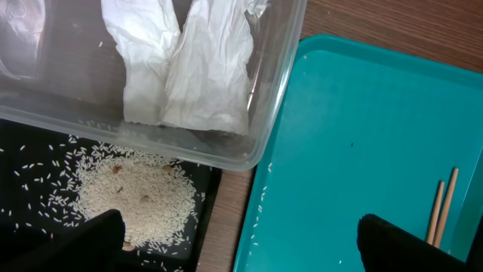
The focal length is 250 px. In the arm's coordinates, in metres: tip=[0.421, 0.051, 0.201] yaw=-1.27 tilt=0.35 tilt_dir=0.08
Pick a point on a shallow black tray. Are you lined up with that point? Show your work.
Shallow black tray: at (19, 134)
Where the gripper would land: (230, 164)
Error right in the picture ~ -0.239 m
Error up in the picture ~ 0.013 m
Picture right, in the arm's axes = (cos(yaw), sin(yaw)) = (cos(-1.27), sin(-1.27)) = (0.296, -0.955)
Picture up, in the arm's axes = (-sin(yaw), cos(yaw)) = (0.955, 0.296)
Move = error right * picture right + error up * picture up = -0.239 * (0.296, -0.955) + 0.013 * (0.955, 0.296) = (-0.058, 0.232) m
Goal = tip + move = (0.421, 0.051) + (-0.058, 0.232) = (0.363, 0.283) m
Length of the move = sqrt((-0.058)**2 + 0.232**2) = 0.239 m
Lined up (within 0.02 m)? 0.239 >= 0.02, so no
